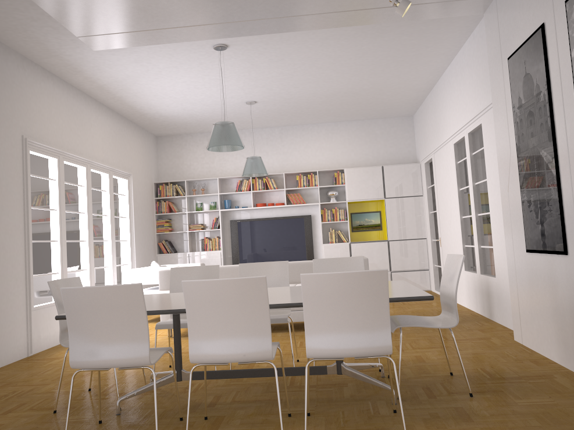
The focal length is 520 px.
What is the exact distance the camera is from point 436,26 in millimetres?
5982

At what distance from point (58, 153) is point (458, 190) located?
5.56 m

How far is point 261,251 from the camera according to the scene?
10.4 metres

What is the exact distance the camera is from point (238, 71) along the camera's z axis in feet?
23.3

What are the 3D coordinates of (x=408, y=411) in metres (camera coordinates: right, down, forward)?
(0.76, 1.23, 3.25)

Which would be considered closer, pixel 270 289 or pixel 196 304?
pixel 196 304

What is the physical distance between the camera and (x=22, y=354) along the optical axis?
18.8 ft

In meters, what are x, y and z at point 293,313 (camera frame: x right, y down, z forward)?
(0.08, 1.20, 6.32)

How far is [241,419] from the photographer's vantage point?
3292 mm

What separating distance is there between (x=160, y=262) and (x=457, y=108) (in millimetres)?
6356

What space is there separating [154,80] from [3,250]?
3.12 m

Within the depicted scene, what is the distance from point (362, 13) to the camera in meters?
5.10

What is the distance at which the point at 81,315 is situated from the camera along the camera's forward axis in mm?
2931

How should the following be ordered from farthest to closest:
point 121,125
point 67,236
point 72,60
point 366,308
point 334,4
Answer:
point 121,125 → point 67,236 → point 72,60 → point 334,4 → point 366,308

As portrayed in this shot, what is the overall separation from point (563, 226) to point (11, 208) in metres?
5.41

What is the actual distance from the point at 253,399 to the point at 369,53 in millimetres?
4772

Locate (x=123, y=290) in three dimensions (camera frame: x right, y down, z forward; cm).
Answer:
(-91, 42, 287)

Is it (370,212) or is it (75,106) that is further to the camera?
(370,212)

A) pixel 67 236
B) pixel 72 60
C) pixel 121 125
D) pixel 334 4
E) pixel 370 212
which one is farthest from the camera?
pixel 370 212

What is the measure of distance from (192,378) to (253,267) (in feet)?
4.37

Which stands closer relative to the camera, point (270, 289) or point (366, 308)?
point (366, 308)

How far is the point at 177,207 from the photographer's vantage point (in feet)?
35.1

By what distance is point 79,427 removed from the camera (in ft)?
10.9
